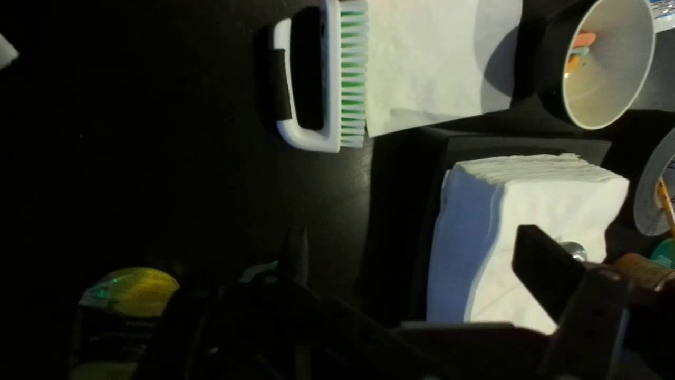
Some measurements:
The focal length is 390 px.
1. Give the depth of the surface at [628, 262] relative to the camera. Use cm.
54.7 centimetres
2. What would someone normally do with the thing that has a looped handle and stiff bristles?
It is normally used for scrubbing dirt off surfaces.
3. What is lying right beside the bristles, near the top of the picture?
A flat white sheet that looks like a napkin or paper towel is next to the bristles.
4. Depth of the surface at [195, 49] from the viewer? Use cm.
25.4 centimetres
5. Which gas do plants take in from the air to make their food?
Carbon dioxide
6. Along the viewing direction, how far away is the brush near [332, 77]? Use cm.
25.7 centimetres
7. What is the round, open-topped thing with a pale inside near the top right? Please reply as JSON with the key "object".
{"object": "cup"}
